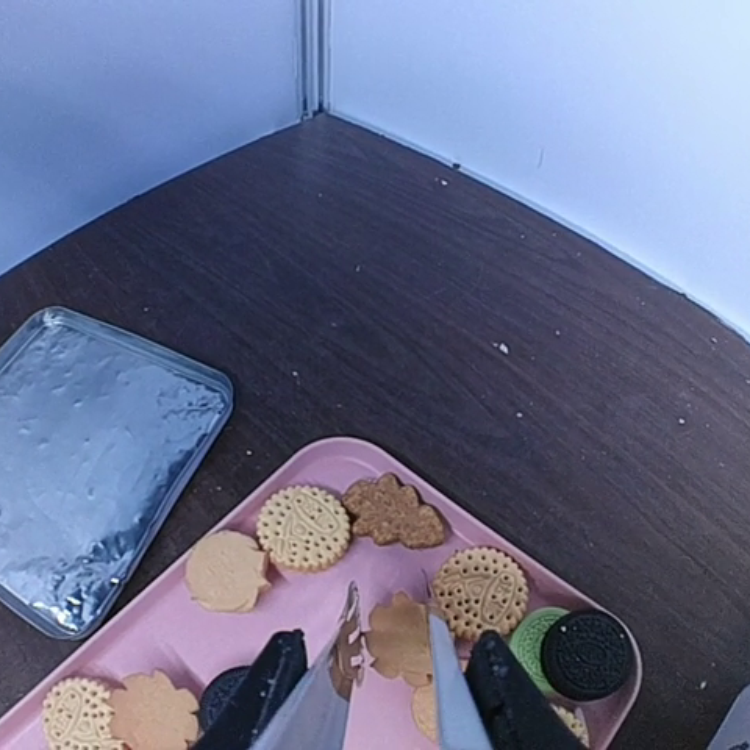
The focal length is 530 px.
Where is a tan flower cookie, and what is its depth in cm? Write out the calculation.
Location: (302, 527)
Edge pixels: (258, 528), (349, 528)
Span in pixels = 349 - 258 = 91 px
True span ~ 4.6 cm
Depth = focal length * true span / span in pixels = 530 * 4.6 / 91 = 26.8 cm
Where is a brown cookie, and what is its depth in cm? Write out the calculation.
Location: (389, 511)
Edge pixels: (349, 510), (436, 510)
Span in pixels = 436 - 349 = 87 px
True span ~ 4.5 cm
Depth = focal length * true span / span in pixels = 530 * 4.5 / 87 = 27.4 cm
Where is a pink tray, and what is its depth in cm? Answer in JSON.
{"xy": [163, 632], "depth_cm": 22.5}
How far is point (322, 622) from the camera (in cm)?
23.6
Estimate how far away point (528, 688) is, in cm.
6.8
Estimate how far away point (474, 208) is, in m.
0.468
